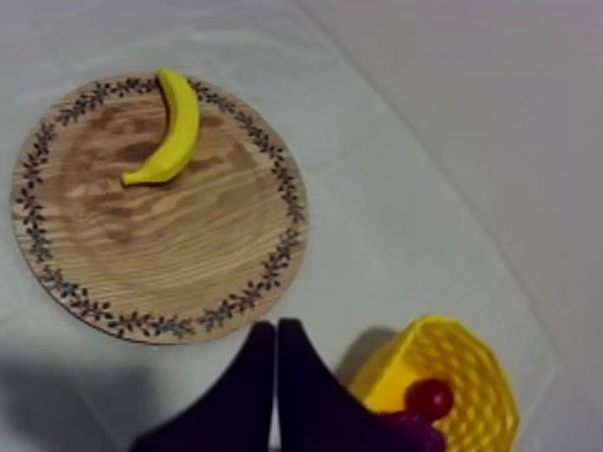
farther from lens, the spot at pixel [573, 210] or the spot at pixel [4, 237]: the spot at pixel [573, 210]
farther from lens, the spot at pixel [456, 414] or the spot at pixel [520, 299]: the spot at pixel [520, 299]
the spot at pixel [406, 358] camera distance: 19.2 in
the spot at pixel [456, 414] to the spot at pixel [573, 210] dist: 12.1 in
